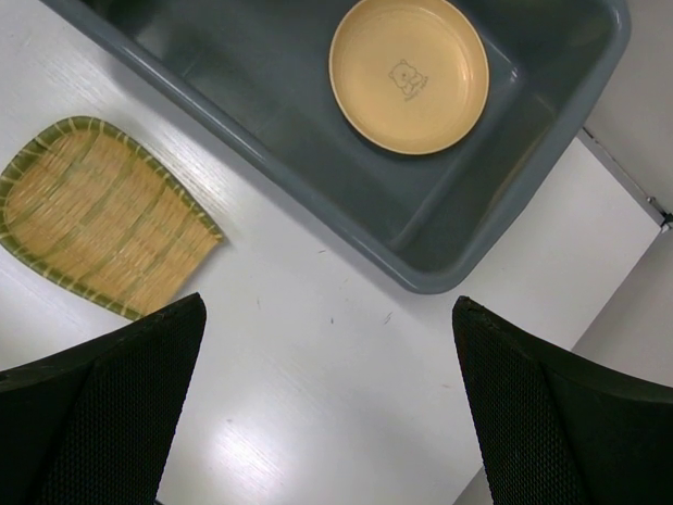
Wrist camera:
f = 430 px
### How far is point [161, 87] from me, looking through this camera in millimetres?
350 mm

### Depth to point [430, 79], please. (in millimetres)
520 mm

### Camera distance of point [238, 235] in millimetres?
503 mm

### Tell me how far it is between point [381, 65] and point [398, 306]. (in millimetres)
297 mm

